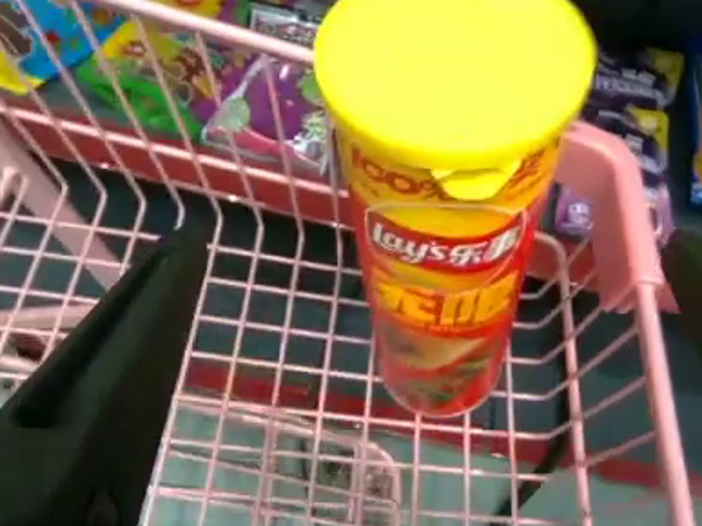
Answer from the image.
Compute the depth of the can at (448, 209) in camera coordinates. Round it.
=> 15 centimetres
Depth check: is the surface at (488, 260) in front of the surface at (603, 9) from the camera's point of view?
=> Yes
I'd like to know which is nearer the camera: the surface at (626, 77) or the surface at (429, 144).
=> The surface at (429, 144)
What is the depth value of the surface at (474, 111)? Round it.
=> 13 centimetres
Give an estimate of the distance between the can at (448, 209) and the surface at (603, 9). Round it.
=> 57 centimetres
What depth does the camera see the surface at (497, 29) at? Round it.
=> 14 centimetres
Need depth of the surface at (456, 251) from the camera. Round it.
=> 16 centimetres
